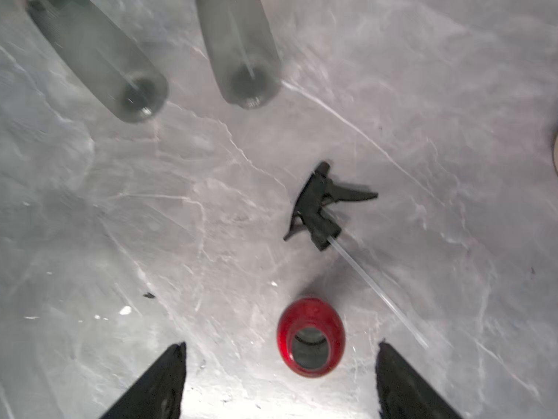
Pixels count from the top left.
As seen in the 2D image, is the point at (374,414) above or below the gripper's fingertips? The point at (374,414) appears below the gripper's fingertips in the 2D image.
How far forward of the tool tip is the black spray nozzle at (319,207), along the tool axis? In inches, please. Around 7.3 inches forward.
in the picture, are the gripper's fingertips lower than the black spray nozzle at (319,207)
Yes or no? Yes.
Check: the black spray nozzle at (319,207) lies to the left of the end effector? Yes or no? no
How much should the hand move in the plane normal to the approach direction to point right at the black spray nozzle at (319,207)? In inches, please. It's 2.0 inches right and 1.0 inches down.
